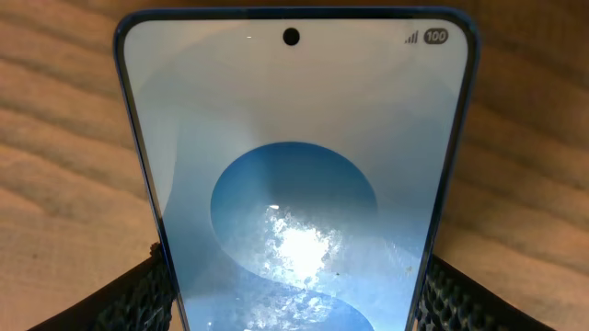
| measured distance the point at column 302, row 39 to the point at column 363, row 137 (inches) | 1.0 |
| distance to the point at column 297, row 306 minus distance to the point at column 302, row 39 (inches) | 1.1 |
| depth at the point at column 411, row 132 (inches) | 2.6 |
